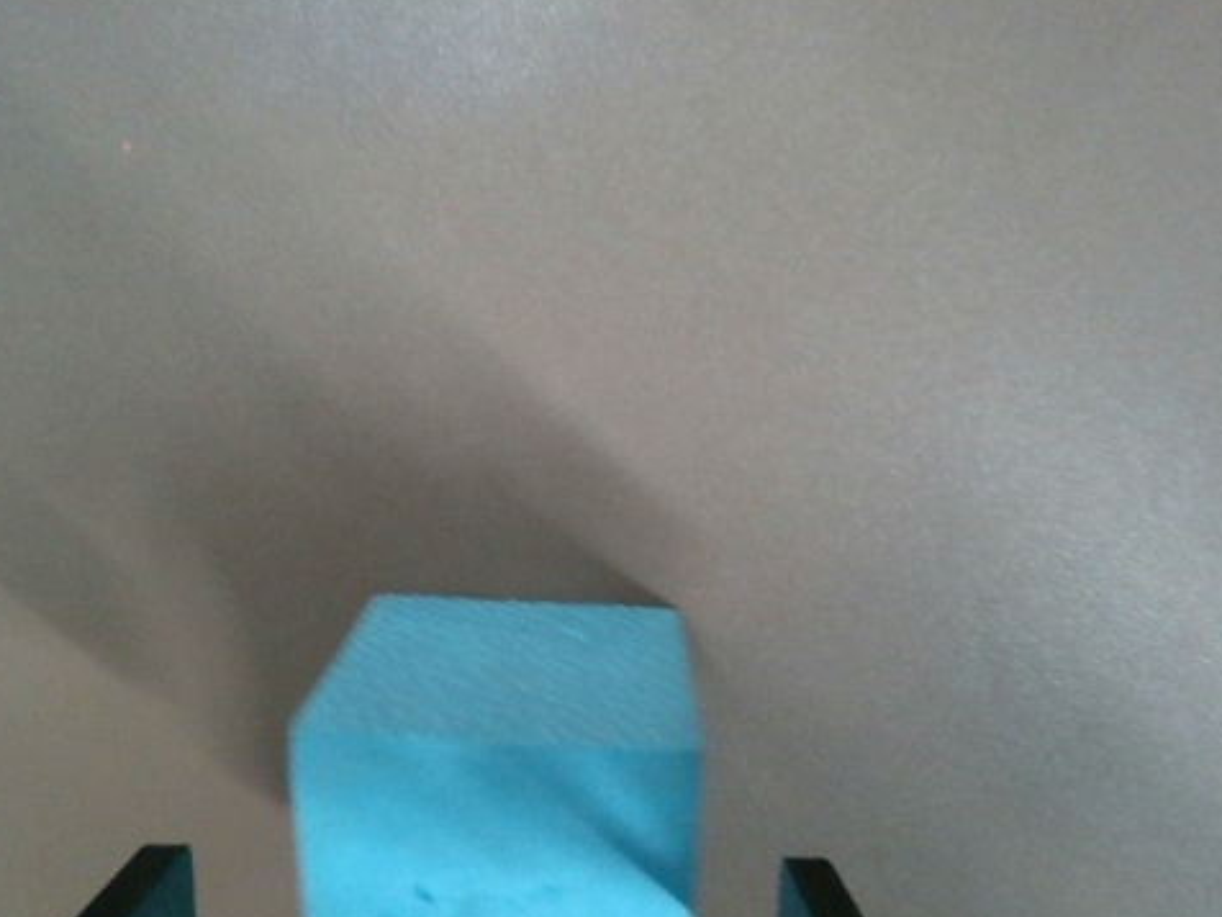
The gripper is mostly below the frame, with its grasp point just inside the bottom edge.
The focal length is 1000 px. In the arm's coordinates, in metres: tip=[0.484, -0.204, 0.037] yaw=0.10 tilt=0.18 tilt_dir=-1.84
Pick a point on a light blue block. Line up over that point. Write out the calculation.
Light blue block: pixel (499, 751)
Where the gripper would land: (487, 905)
Offset right in the image ≈ 0.006 m
Offset up in the image ≈ 0.037 m
Image right, in the arm's axes = (cos(yaw), sin(yaw)) = (cos(0.10), sin(0.10)) = (0.995, 0.100)
Image up, in the arm's axes = (-sin(yaw), cos(yaw)) = (-0.100, 0.995)
Move = offset right · image right + offset up · image up = 0.006 · (0.995, 0.100) + 0.037 · (-0.100, 0.995) = (0.002, 0.037) m
Goal = tip + move = (0.484, -0.204) + (0.002, 0.037) = (0.486, -0.167) m
Distance to move = √(0.002² + 0.037²) = 0.037 m
Lined up before moving (within 0.02 m)? 0.037 ≥ 0.02, so no
